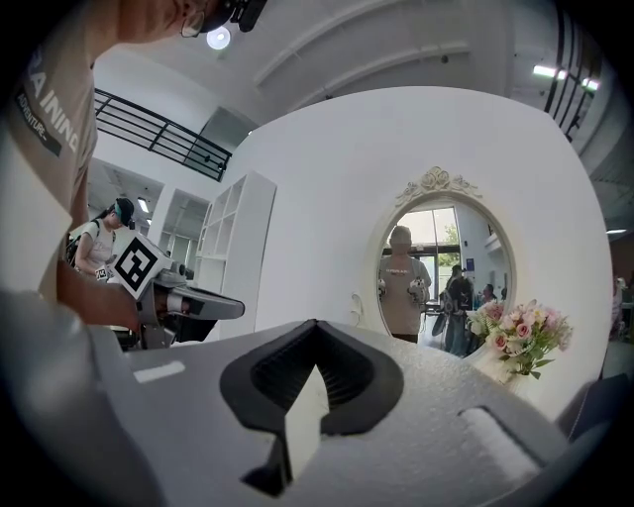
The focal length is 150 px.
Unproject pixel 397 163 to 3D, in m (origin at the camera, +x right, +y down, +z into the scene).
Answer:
(0.338, -0.362, 0.536)

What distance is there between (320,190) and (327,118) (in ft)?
2.261

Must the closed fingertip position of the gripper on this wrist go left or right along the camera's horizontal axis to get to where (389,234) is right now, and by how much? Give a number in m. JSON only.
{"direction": "right", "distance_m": 0.267}

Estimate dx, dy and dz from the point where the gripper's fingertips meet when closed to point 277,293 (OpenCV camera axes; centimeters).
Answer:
(-21.9, 19.8, 71.5)

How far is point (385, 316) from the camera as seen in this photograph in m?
0.457

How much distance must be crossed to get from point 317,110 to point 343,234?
123.5cm

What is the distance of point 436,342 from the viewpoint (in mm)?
356

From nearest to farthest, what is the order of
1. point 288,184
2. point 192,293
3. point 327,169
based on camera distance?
point 192,293 < point 327,169 < point 288,184

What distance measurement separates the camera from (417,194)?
0.436 metres

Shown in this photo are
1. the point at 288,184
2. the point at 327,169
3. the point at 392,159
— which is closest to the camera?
the point at 392,159

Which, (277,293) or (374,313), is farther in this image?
(277,293)

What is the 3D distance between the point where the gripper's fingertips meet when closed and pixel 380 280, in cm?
45.5

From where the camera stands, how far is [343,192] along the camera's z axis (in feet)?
2.238

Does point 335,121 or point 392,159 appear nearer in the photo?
point 392,159

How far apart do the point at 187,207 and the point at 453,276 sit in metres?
4.189

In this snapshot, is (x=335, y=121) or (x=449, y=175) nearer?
(x=449, y=175)

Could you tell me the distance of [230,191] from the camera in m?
1.047

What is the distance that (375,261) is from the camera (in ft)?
1.639

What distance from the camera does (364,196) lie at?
609mm

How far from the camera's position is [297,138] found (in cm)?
108.4

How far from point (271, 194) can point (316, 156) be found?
428mm

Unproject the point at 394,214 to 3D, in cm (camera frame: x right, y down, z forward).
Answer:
(27.0, -12.4, 48.2)

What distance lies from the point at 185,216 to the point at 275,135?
139.69 inches

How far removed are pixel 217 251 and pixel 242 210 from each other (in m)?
0.370

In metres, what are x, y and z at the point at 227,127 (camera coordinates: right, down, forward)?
(-2.383, -3.250, 2.941)

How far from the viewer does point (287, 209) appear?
0.923 m

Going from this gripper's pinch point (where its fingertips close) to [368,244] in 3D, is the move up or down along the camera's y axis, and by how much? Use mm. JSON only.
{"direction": "up", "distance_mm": 74}
